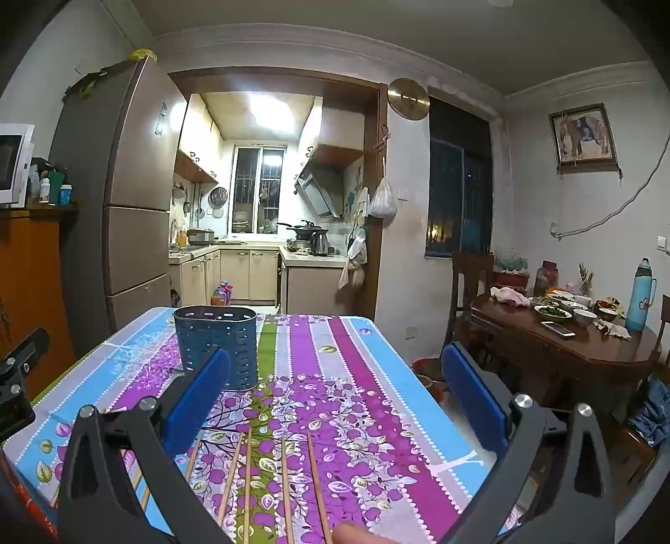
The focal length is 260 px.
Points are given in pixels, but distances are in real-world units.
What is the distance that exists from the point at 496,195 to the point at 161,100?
8.630 ft

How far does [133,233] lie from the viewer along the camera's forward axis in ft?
2.815

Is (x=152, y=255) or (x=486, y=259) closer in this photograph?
(x=152, y=255)

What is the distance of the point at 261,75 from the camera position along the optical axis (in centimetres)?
129.1

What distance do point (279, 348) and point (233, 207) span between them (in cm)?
338.3

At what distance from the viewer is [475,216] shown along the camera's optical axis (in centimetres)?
198.9

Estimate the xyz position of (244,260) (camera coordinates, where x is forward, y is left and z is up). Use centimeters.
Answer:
(312.2, 117.2, 21.0)

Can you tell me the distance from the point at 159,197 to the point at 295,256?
124.1 cm

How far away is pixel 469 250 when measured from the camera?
6.650ft

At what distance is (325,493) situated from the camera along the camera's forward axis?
226mm

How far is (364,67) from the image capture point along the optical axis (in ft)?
4.611

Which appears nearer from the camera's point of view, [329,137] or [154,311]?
[154,311]

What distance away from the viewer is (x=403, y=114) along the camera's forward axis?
1.546 m

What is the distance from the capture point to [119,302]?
2.530 feet

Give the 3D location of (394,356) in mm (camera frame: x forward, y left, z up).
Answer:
(606, -144, -197)

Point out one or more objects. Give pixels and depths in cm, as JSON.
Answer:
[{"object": "round wooden table", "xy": [541, 340], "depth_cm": 65.6}, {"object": "chair", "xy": [470, 275], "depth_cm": 186.7}]

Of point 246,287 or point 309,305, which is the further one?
point 246,287

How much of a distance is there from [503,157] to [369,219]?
157.4 centimetres
